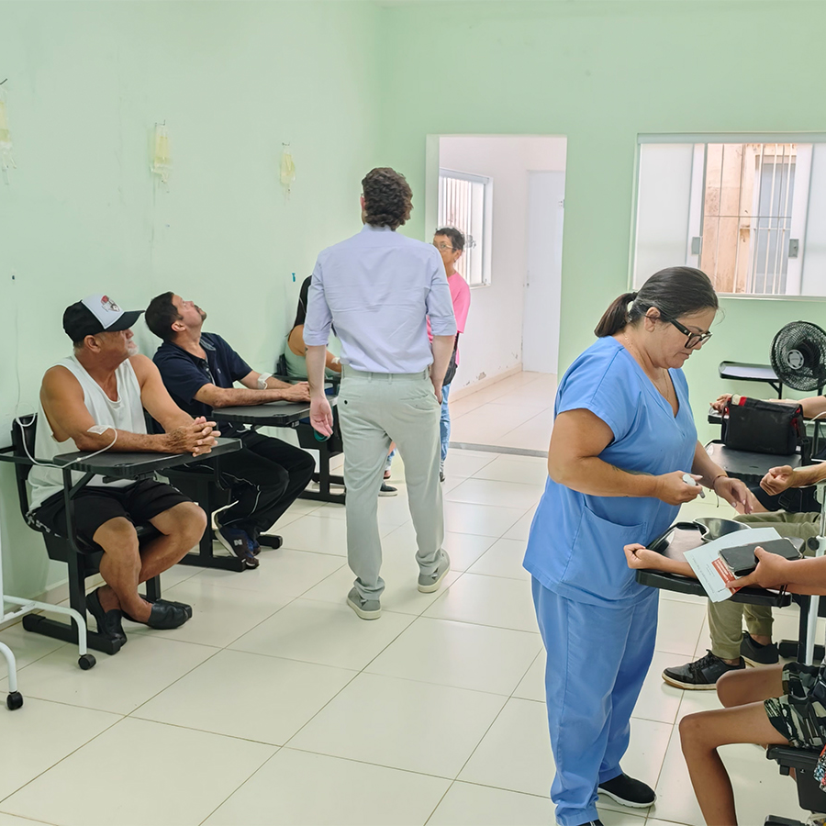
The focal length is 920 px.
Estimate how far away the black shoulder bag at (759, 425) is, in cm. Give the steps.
Opposite edges: (725, 421), (804, 433)
Physical span ≈ 31.2 cm
Span in pixels = √((804 - 725)² + (433 - 421)²) = 80 px
Distance from the camera = focal length × physical span / span in pixels = 920 × 31.2 / 80 = 358.8 cm
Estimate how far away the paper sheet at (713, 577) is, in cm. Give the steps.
Opposite edges: (694, 574), (781, 537)
Physical span ≈ 19.4 cm
Span in pixels = √((781 - 694)² + (574 - 537)²) = 95 px
Distance from the camera = focal length × physical span / span in pixels = 920 × 19.4 / 95 = 187.9 cm
